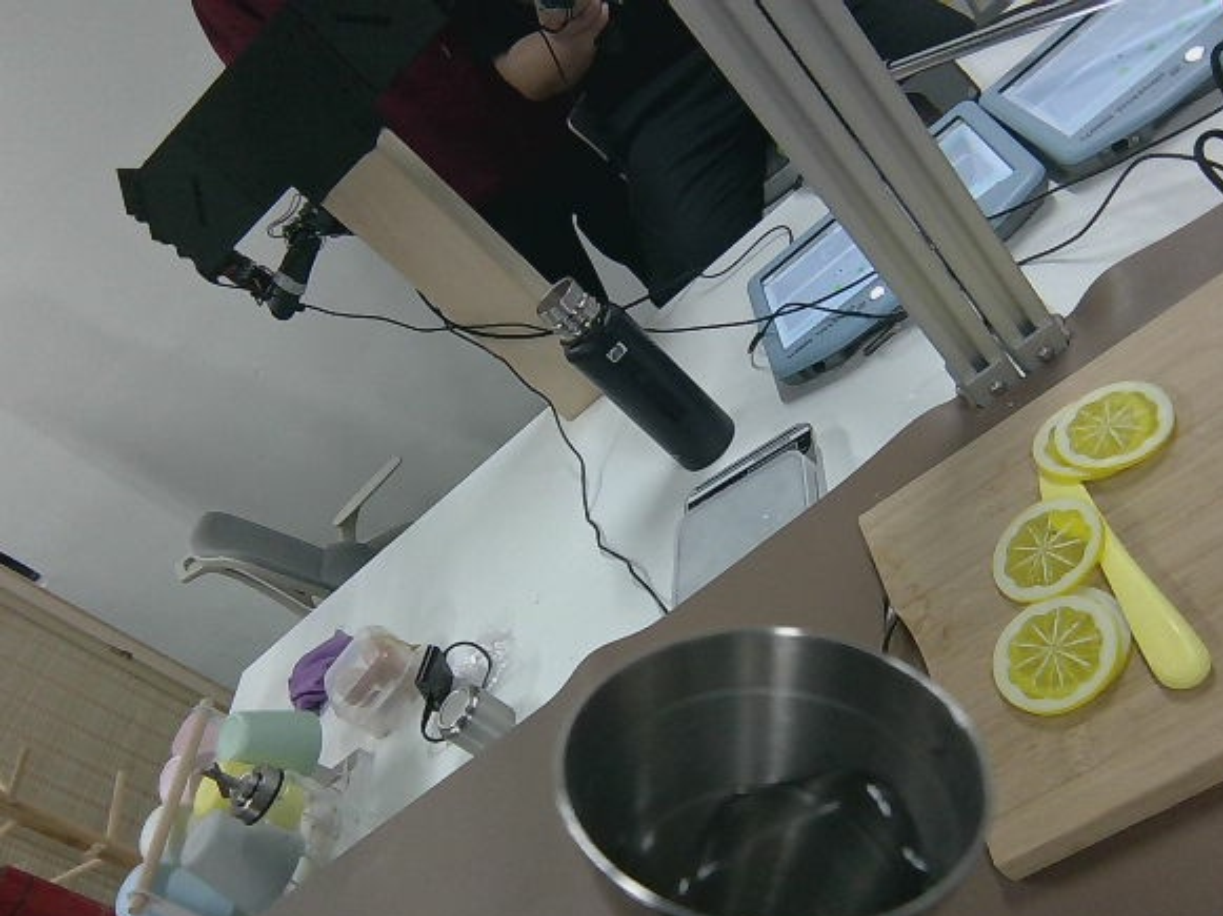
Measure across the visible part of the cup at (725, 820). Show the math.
Real size ≈ 8.3 cm
Edges: (565, 820), (984, 820)
Apparent size = 984 - 565 = 419 px
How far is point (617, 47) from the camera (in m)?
1.431
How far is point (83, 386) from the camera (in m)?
2.491
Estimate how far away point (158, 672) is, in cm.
210.2
